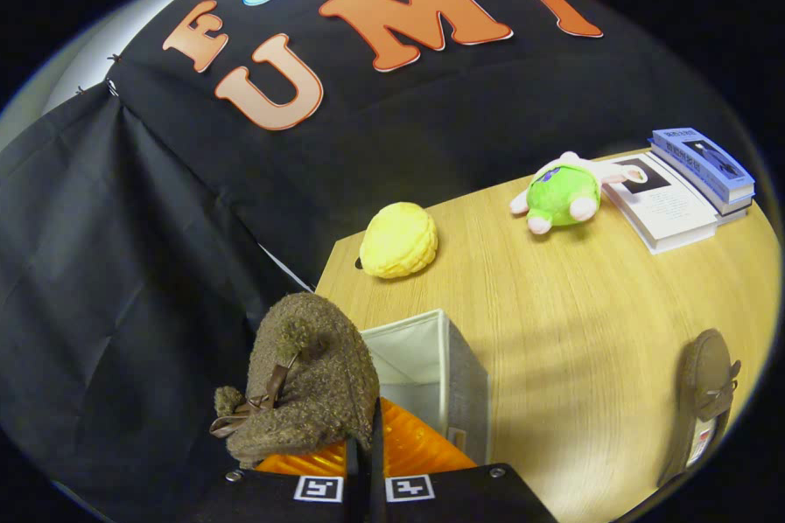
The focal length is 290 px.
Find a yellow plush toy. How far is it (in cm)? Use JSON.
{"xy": [398, 240], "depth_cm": 49.9}
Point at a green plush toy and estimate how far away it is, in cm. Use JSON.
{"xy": [564, 196], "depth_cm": 33.0}
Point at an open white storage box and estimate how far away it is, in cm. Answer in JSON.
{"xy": [449, 366], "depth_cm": 19.5}
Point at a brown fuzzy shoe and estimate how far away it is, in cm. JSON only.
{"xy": [305, 374], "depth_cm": 12.4}
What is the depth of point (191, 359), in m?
0.713
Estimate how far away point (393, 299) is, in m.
0.539
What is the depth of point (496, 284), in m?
0.421
